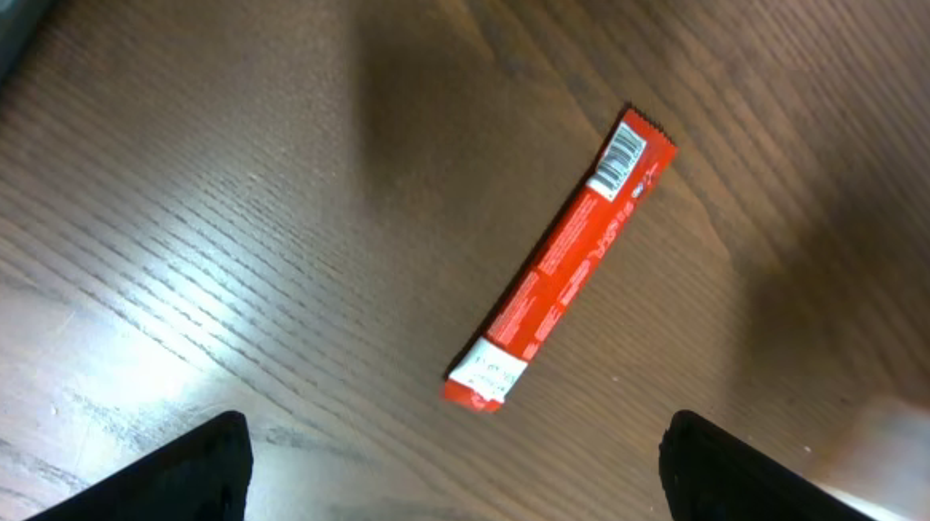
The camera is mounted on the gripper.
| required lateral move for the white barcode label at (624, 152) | right |
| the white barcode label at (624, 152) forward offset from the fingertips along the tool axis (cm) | 16 |
